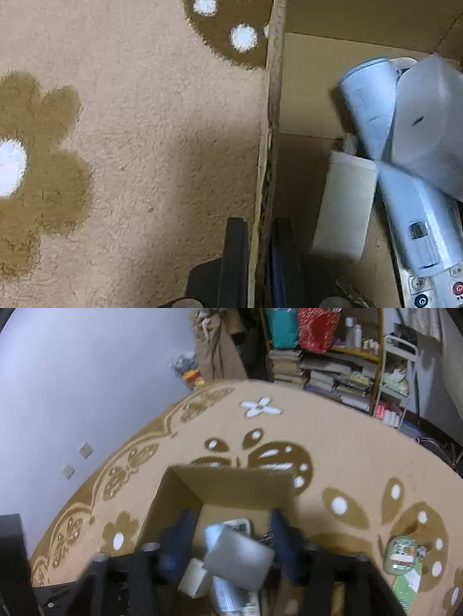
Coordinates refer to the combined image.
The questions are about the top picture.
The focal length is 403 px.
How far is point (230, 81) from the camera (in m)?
0.233
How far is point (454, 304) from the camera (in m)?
0.181
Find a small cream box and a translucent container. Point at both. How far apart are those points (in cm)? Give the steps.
Small cream box: at (346, 207), depth ≈ 17.2 cm
Translucent container: at (450, 132), depth ≈ 15.8 cm
Gap in the image plane ≈ 5.5 cm
Depth gap = 17.2 - 15.8 = 1.4 cm
Straight-line distance = √(gap in the image plane² + depth gap²) = √(5.5² + 1.4²) = 5.7 cm
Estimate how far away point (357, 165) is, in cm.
18.0
